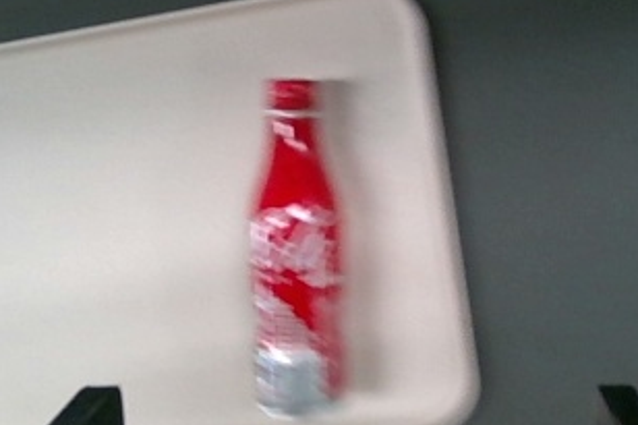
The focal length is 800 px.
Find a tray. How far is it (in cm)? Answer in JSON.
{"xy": [63, 179], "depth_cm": 51.2}
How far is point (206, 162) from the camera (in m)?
0.496
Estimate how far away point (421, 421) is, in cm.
47.7
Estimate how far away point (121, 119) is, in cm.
50.5
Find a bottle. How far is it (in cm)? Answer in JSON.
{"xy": [293, 224], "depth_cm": 46.1}
